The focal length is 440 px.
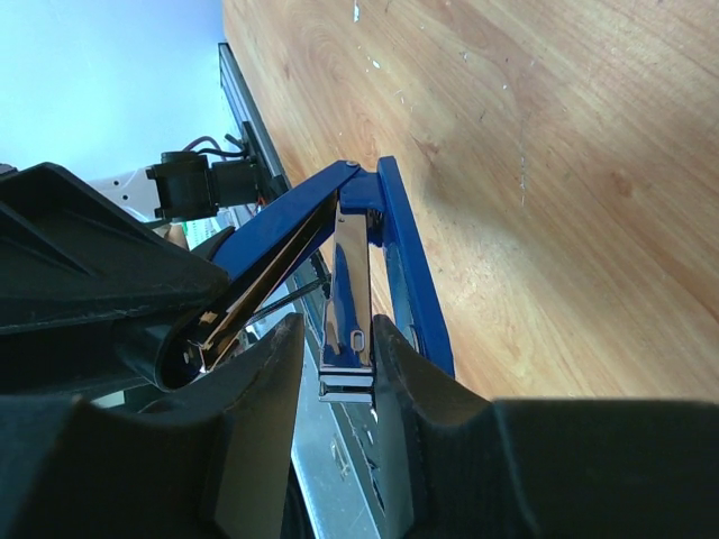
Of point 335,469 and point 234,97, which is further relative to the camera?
point 234,97

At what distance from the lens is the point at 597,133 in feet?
0.464

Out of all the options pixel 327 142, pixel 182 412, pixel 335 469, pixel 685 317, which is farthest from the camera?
pixel 335 469

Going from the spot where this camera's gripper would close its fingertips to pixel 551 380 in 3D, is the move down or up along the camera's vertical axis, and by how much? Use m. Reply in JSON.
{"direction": "down", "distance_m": 0.028}

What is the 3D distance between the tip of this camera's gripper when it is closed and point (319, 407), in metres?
0.454

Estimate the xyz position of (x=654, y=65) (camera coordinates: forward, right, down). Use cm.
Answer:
(12.2, 8.4, -5.7)

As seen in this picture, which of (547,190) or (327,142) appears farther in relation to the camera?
(327,142)

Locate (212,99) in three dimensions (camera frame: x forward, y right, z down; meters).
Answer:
(0.826, -0.273, -0.318)

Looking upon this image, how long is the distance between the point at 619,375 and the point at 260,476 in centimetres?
12.9

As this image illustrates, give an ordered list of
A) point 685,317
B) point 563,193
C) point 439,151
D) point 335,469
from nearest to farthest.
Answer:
point 685,317 < point 563,193 < point 439,151 < point 335,469

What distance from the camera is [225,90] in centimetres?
78.1

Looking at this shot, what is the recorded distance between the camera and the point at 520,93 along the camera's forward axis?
16.8 centimetres

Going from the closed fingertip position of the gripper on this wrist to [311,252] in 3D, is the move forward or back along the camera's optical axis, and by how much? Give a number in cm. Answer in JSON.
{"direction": "forward", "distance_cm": 4.1}

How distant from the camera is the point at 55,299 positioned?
0.121 metres

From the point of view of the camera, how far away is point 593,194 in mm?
147

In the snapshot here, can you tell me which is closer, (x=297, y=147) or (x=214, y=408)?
(x=214, y=408)

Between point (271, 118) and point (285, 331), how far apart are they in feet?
1.502

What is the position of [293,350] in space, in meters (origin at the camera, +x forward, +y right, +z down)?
(0.126, -0.018, 0.024)

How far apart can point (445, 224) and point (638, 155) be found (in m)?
0.109

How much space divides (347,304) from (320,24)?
273 mm

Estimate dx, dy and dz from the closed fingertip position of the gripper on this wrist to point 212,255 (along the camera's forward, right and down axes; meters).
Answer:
(0.009, -0.045, -0.024)

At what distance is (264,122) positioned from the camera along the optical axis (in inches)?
22.13

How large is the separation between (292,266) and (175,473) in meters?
0.129

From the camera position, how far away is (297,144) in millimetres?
451

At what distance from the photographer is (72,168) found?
81.8 cm

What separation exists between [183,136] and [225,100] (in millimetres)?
127

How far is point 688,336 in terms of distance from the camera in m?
0.127
